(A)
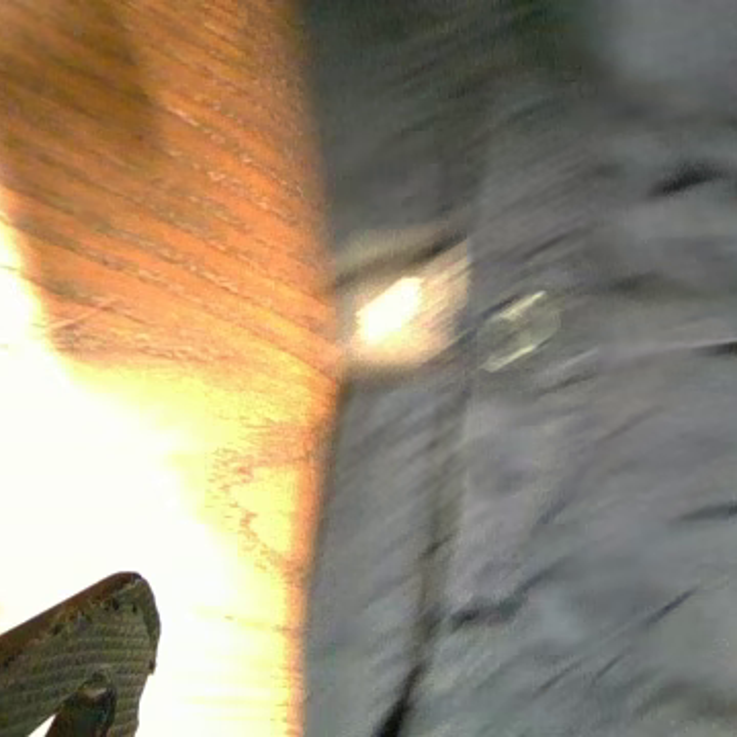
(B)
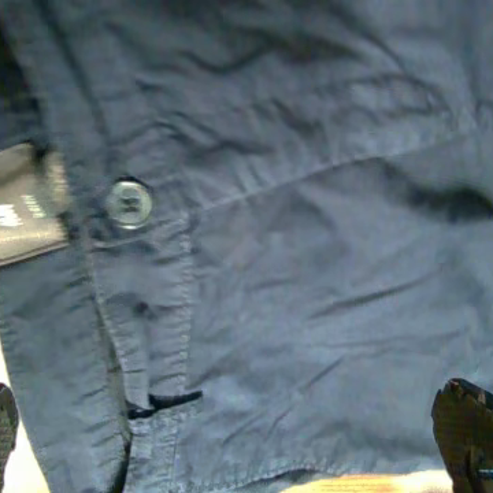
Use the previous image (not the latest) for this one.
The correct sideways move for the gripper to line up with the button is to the right.
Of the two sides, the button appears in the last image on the left.
